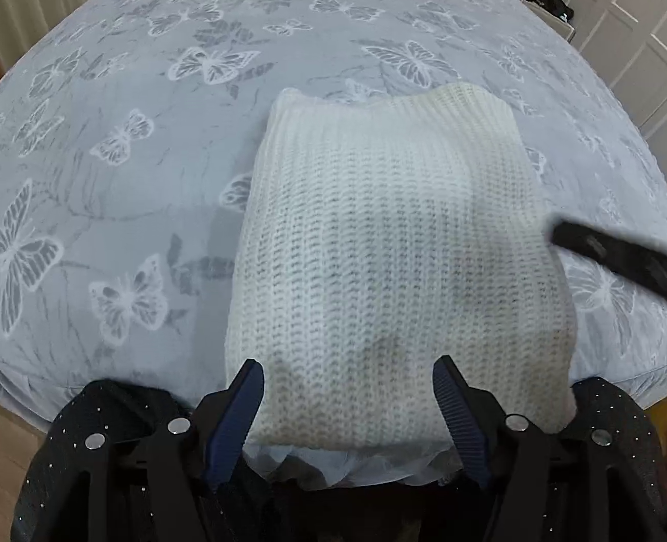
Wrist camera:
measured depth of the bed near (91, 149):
23.8 centimeters
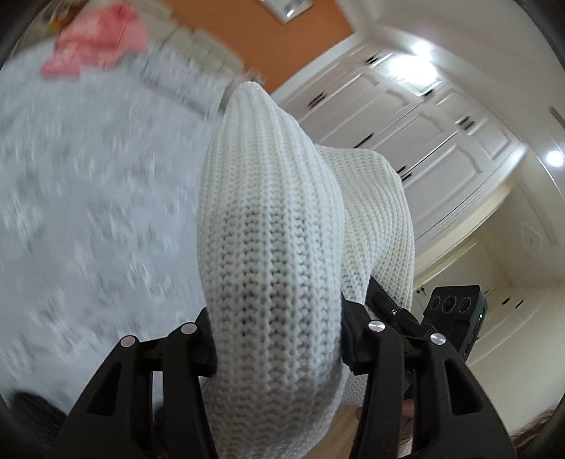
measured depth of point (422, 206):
137.1 centimeters
